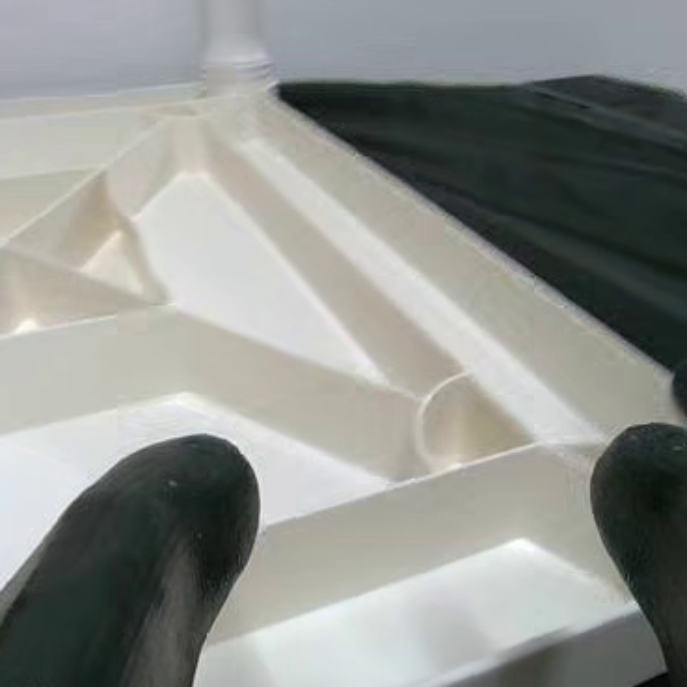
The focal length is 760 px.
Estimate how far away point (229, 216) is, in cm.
34.8
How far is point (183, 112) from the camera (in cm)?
38.2
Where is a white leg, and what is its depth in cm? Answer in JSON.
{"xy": [237, 66], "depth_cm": 46.4}
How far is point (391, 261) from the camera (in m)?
0.287
